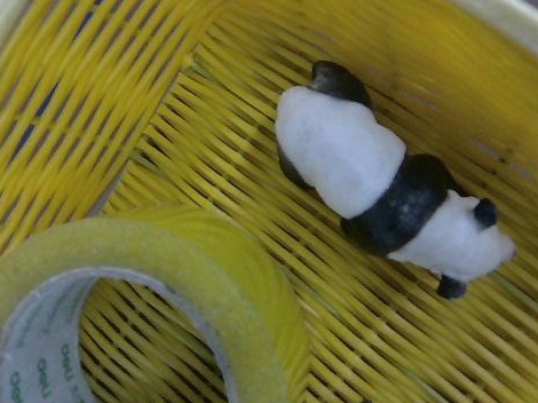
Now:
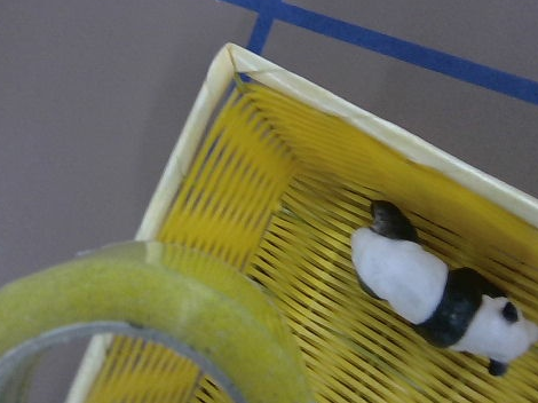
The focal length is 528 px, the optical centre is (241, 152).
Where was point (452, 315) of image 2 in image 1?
[404, 207]
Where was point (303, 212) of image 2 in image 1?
[221, 71]
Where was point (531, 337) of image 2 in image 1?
[504, 251]
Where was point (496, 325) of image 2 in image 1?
[462, 228]
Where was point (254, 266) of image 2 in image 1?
[146, 138]
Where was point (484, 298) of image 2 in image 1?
[450, 192]
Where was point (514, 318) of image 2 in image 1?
[490, 221]
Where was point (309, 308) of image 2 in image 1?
[210, 198]
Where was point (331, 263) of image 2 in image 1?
[247, 142]
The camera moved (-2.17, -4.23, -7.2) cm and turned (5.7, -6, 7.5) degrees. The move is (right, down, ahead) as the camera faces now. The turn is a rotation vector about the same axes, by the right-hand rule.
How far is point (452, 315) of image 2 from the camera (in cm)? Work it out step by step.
Match in image 1: (404, 207)
Lens distortion: small
Without the rotation = (404, 207) rotated by (-5.7, 6, -7.5) degrees = (479, 237)
Shift in y = 237 - 315 = -78 px
Pixels from centre = 237 - 152 = 85 px
Depth = (focal length * move down - pixels from centre * move ahead) / shift = (528 * (-4.23) - 85 * (-7.2)) / (-78) = (-2233.44 - (-612)) / (-78) = -1621.44 / (-78) = 20.8 cm
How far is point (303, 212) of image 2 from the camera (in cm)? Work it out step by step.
Match in image 1: (221, 71)
Lens distortion: small
Without the rotation = (221, 71) rotated by (-5.7, 6, -7.5) degrees = (269, 124)
Shift in y = 124 - 212 = -88 px
Pixels from centre = 124 - 152 = -28 px
Depth = (focal length * move down - pixels from centre * move ahead) / shift = (528 * (-4.23) - (-28) * (-7.2)) / (-88) = (-2233.44 - 201.6) / (-88) = -2435.04 / (-88) = 27.7 cm
